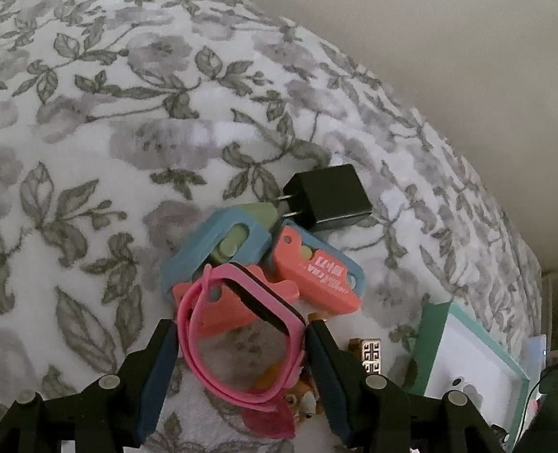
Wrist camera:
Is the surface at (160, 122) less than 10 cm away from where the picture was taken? No
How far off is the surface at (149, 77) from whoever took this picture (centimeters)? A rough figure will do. About 21 cm
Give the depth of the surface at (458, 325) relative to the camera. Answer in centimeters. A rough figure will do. About 24 cm
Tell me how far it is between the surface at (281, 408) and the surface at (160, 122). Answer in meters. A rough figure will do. About 0.19 m
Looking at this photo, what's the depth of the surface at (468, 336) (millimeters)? About 249 mm
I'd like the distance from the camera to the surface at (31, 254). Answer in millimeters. About 128 mm
